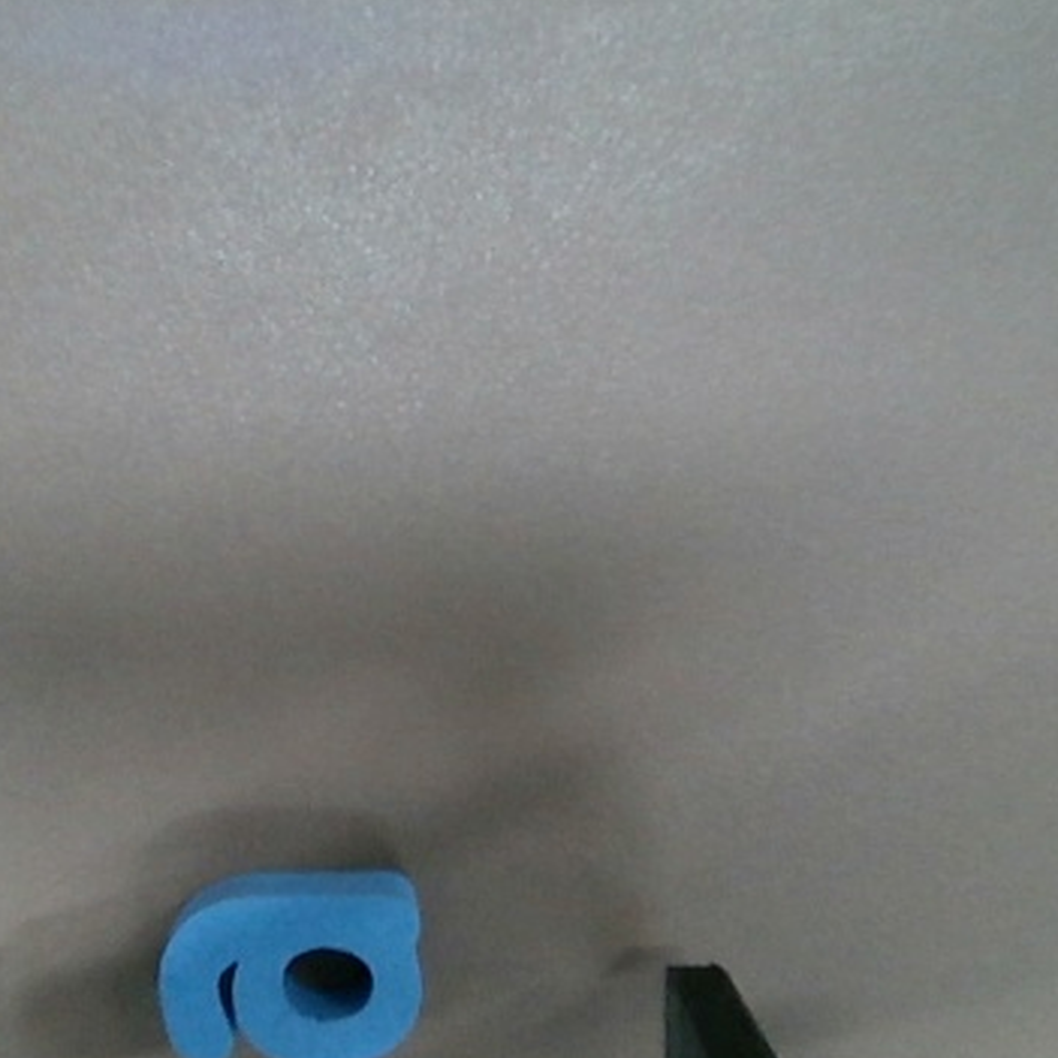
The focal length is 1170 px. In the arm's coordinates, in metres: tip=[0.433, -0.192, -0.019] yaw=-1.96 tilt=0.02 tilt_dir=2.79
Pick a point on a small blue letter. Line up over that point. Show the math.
Small blue letter: pixel (287, 978)
Spot straight below the gripper: (325, 990)
Offset right in the image ≈ -0.004 m
Offset up in the image ≈ 0.007 m
Image right, in the arm's axes = (cos(yaw), sin(yaw)) = (cos(-1.96), sin(-1.96)) = (-0.379, -0.925)
Image up, in the arm's axes = (-sin(yaw), cos(yaw)) = (0.925, -0.379)
Move = offset right × image right + offset up × image up = -0.004 × (-0.379, -0.925) + 0.007 × (0.925, -0.379) = (0.008, 0.001) m
Target = tip + move = (0.433, -0.192) + (0.008, 0.001) = (0.441, -0.191) m
Distance to move = √(0.008² + 0.001²) = 0.008 m
Already lined up (within 0.02 m)? 0.008 < 0.02, so yes
